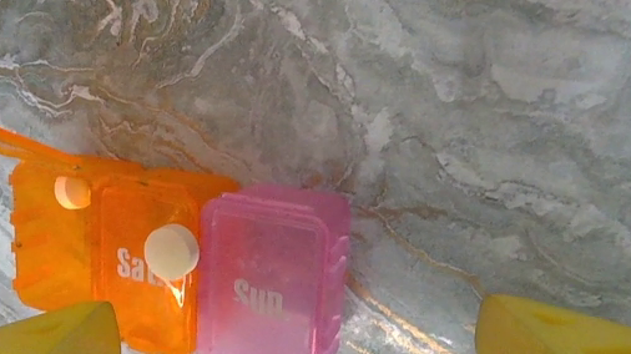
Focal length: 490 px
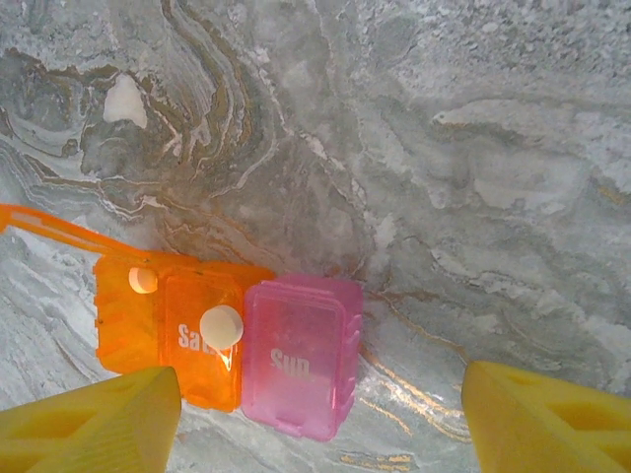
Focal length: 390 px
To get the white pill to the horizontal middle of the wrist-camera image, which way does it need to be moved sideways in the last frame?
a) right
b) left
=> a
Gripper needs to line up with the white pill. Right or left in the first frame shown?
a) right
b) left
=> b
